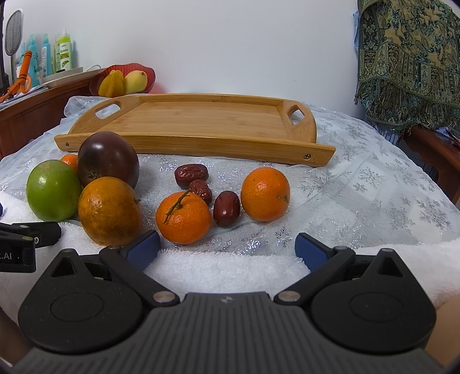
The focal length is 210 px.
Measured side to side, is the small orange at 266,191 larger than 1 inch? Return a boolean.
True

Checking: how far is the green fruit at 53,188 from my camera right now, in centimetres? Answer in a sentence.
The estimated depth of the green fruit at 53,188 from the camera is 13.3 centimetres.

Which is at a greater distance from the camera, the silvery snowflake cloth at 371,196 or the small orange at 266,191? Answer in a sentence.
Of the silvery snowflake cloth at 371,196 and the small orange at 266,191, the one farther from the camera is the silvery snowflake cloth.

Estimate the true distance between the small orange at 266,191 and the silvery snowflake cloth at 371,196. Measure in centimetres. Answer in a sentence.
Between the small orange at 266,191 and the silvery snowflake cloth at 371,196, the distance is 13.5 centimetres.

